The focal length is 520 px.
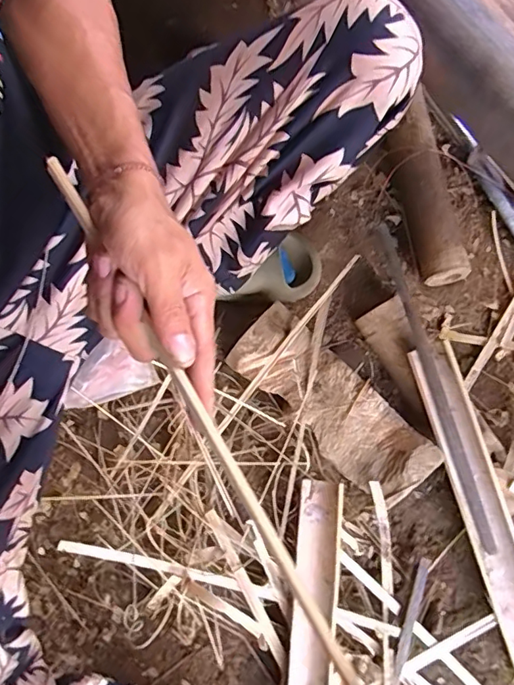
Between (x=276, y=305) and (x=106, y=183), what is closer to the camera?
(x=106, y=183)

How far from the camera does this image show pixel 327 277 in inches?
29.27

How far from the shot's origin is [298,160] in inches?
15.91

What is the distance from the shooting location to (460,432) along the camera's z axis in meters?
0.657

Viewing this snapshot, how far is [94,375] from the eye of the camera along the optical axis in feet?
2.002

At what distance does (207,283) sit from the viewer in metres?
0.326

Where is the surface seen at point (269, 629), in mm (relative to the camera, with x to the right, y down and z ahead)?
(15, 364, 658)

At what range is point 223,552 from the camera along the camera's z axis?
66.8 centimetres

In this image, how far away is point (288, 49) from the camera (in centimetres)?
38.3

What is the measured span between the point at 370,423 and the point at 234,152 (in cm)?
39.8

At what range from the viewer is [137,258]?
297mm

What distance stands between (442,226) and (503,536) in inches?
16.06

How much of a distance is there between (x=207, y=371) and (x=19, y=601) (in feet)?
1.060

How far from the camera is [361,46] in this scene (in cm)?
35.8

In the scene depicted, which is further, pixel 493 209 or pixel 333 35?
pixel 493 209

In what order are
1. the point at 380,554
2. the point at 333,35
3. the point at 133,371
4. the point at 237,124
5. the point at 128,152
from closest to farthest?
the point at 128,152 → the point at 333,35 → the point at 237,124 → the point at 133,371 → the point at 380,554

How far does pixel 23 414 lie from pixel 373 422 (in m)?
0.416

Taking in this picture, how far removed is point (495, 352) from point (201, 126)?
534 mm

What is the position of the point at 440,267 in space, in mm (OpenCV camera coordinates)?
(248, -102, 702)

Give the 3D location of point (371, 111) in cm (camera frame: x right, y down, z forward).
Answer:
(8.3, -16.8, 37.6)

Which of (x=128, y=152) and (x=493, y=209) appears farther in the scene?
(x=493, y=209)

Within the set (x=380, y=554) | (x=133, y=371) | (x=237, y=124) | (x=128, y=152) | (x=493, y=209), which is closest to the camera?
(x=128, y=152)

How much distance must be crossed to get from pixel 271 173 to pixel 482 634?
0.639 metres
